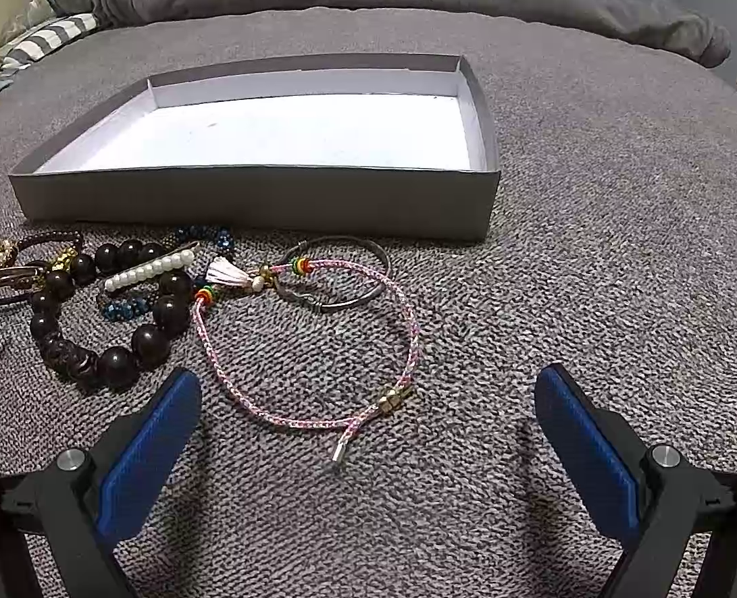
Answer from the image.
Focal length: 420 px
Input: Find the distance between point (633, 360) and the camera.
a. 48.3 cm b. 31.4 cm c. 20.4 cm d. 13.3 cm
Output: d. 13.3 cm
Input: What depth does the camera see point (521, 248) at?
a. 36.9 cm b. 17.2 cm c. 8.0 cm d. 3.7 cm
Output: b. 17.2 cm
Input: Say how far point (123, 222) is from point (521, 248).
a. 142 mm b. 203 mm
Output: b. 203 mm
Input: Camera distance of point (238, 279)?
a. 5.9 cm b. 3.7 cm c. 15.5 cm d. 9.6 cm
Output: c. 15.5 cm
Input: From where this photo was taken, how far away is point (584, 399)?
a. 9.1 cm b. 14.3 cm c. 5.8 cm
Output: a. 9.1 cm
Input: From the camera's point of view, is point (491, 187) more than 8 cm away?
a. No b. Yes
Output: b. Yes
